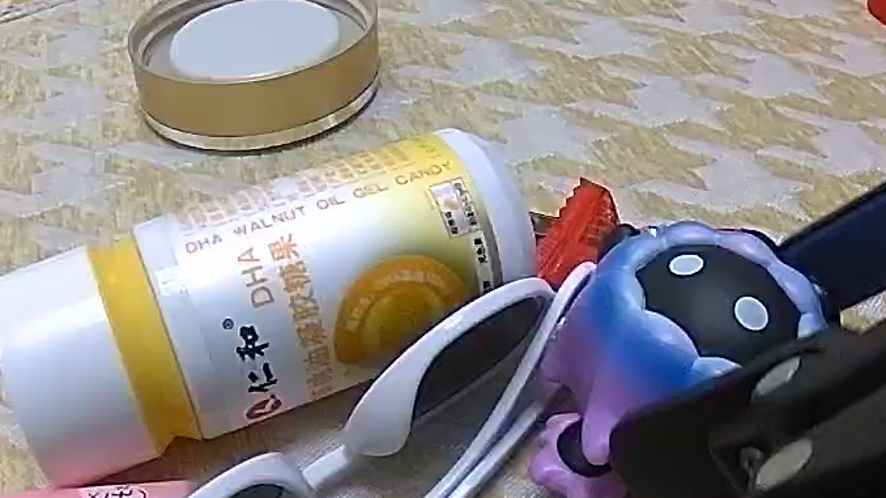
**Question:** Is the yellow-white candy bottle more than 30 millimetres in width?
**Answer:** yes

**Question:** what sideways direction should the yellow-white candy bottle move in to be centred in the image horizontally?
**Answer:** right

